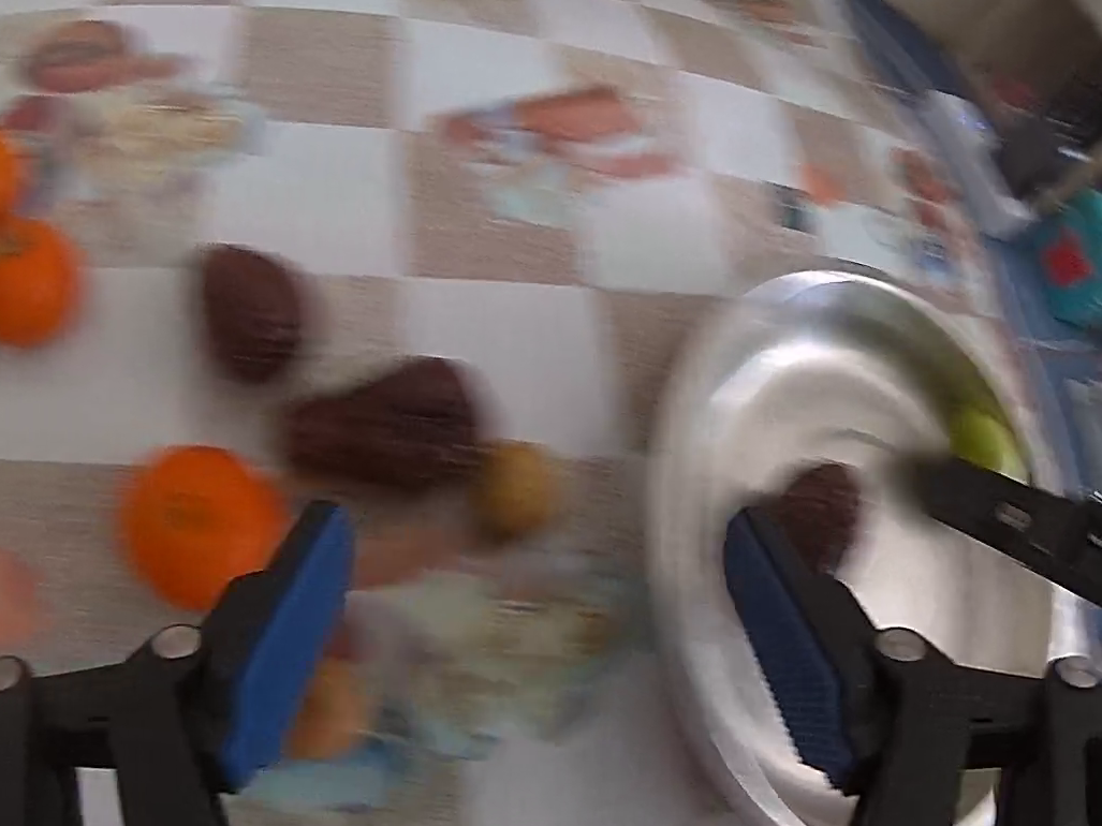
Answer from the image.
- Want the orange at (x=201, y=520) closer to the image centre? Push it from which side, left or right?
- Left
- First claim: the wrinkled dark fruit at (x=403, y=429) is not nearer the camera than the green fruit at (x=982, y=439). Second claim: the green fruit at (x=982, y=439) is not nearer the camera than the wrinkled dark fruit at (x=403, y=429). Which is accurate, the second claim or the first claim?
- The second claim
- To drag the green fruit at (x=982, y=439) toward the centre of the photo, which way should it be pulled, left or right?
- Left
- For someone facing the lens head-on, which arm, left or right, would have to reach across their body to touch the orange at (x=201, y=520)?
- Left
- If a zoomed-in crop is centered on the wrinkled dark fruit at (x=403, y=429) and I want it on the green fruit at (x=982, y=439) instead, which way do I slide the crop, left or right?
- Right
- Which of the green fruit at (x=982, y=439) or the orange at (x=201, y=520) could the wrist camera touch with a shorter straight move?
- The orange
